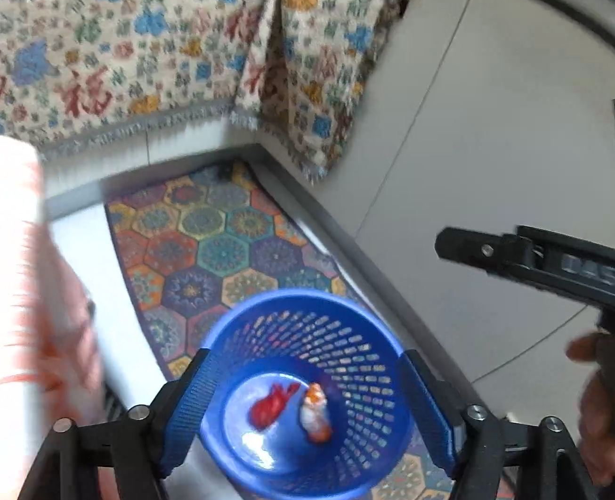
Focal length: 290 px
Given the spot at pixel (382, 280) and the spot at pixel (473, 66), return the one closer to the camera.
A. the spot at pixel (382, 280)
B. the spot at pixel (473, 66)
B
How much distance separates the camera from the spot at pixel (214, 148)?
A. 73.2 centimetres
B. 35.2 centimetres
A
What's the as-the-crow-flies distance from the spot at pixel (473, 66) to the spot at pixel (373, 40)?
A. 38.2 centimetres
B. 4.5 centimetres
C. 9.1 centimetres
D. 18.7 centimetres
D
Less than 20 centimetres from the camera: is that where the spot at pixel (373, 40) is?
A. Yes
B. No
B
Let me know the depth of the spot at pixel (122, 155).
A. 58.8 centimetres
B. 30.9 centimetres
A
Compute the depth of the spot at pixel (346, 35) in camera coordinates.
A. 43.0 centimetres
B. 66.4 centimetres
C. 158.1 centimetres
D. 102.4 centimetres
A
